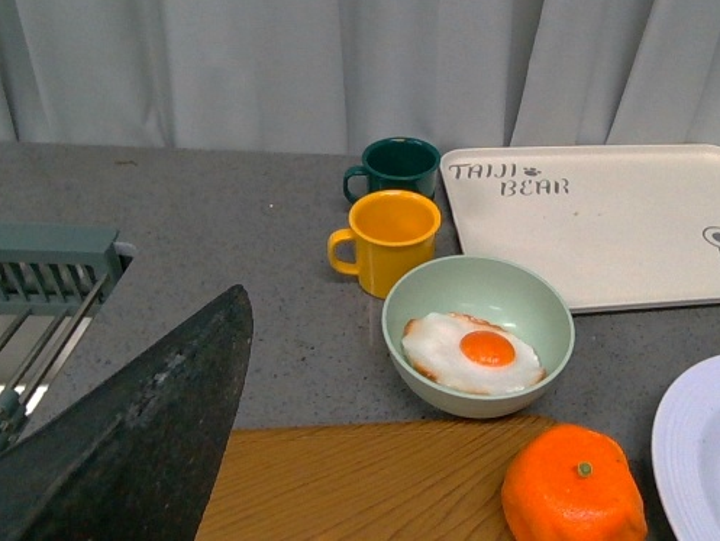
Suppose the orange seen at (x=570, y=489) slid a tiny bit right within the picture. Would its on-screen distance from the yellow mug grow?
1: yes
2: no
1: yes

Listing the yellow mug and the orange seen at (x=570, y=489) by position from left to right, someone accidentally reversed the order. Which ended up first, the orange seen at (x=570, y=489) or the yellow mug?
1: the yellow mug
2: the orange
2: the orange

With only the camera's flash as light, would the yellow mug receive more flash light than the orange seen at (x=570, y=489)?
1: no
2: yes
1: no

If you ran a tape measure from the lens to each object, which of the yellow mug or the orange seen at (x=570, y=489) would give the smaller reading?
1: the yellow mug
2: the orange
2: the orange

